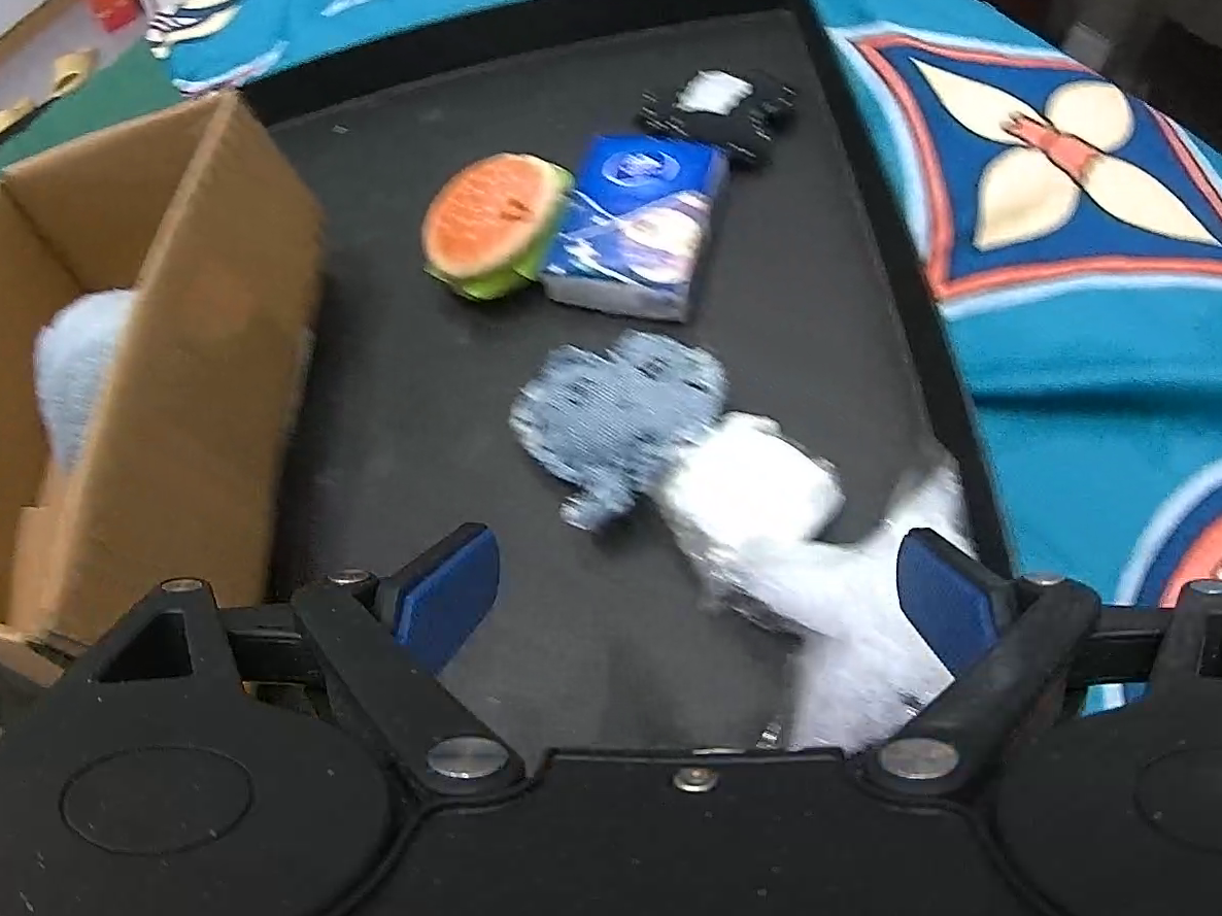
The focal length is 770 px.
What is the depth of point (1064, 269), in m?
0.264
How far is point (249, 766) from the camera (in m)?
0.049
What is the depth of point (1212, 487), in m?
0.213
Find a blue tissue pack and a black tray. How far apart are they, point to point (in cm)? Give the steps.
Blue tissue pack: at (636, 218), depth ~ 26.1 cm
Black tray: at (602, 646), depth ~ 20.4 cm
Difference across the image ~ 12.8 cm
Depth difference = 26.1 - 20.4 = 5.7 cm
Distance = sqrt(difference across the image**2 + depth difference**2) = sqrt(12.8**2 + 5.7**2) = 14.0 cm
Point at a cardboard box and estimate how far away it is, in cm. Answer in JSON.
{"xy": [184, 204], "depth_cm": 19.1}
